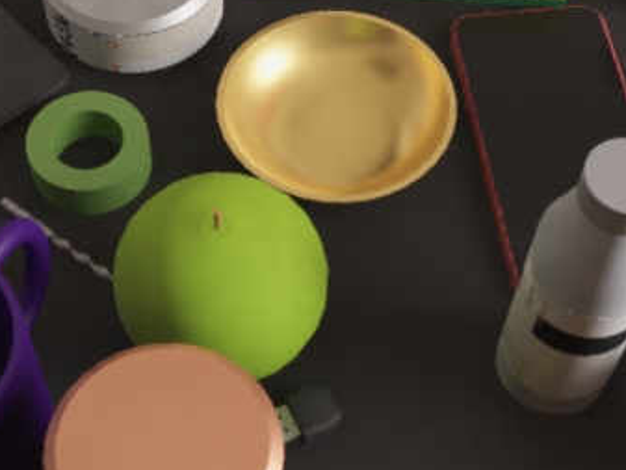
What's the z-distance of the bowl at (337, 106) from the camera in m? Return JSON.
=> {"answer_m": 0.602}
Is the surface at (140, 275) less than 0.32 meters from the camera? Return JSON.
=> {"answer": false}
Please compute the straight-line distance between the surface at (6, 26) and the bowl at (337, 106). Use m. Return JSON.
=> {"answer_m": 0.162}
Identify the one closer to the camera: the surface at (6, 26) or the surface at (610, 288). Return JSON.
=> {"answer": "surface at (610, 288)"}
Tell me the distance from the viewpoint to the surface at (151, 461). Use m. Return JSON.
=> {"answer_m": 0.395}
